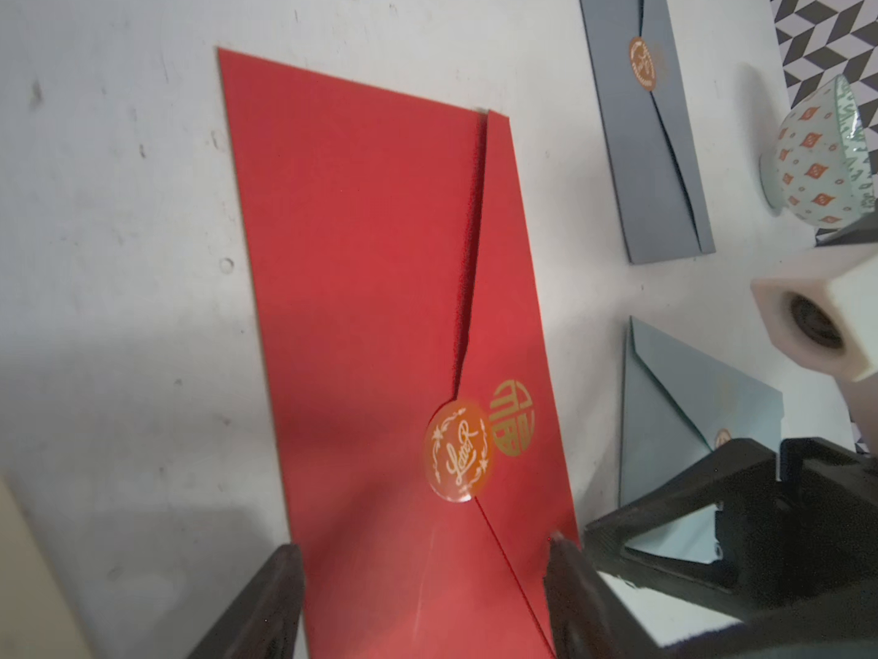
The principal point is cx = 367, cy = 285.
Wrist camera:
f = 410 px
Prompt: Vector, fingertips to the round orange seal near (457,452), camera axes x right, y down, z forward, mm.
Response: (18, -7, 47)

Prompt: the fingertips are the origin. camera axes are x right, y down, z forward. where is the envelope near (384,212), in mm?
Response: (-7, -83, 41)

